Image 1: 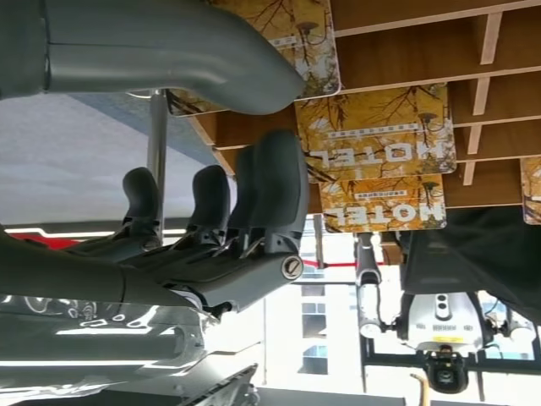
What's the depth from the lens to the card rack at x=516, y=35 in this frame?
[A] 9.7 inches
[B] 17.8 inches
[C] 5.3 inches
C
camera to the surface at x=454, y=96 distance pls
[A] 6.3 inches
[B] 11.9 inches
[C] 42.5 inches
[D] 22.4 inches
A
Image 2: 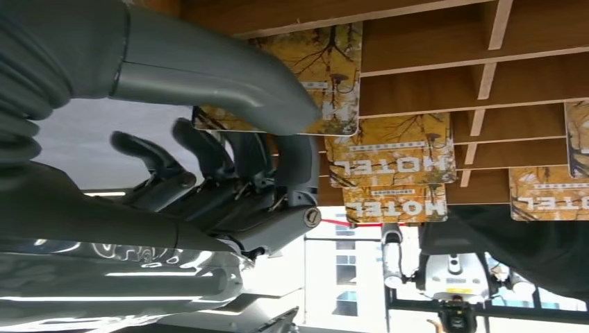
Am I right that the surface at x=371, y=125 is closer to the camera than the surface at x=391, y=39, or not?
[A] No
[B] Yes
A
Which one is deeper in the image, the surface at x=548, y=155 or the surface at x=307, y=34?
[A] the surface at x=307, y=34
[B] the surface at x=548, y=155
B
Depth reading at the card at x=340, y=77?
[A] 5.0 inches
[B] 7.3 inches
A
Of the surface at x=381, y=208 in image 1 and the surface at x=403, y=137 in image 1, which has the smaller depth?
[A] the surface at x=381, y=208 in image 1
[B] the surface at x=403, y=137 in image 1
B
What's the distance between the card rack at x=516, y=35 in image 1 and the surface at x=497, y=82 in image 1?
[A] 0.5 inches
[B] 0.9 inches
B
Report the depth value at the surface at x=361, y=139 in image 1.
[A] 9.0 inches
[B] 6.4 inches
B
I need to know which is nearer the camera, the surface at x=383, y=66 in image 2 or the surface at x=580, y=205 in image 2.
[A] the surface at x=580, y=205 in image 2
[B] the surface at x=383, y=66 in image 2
B
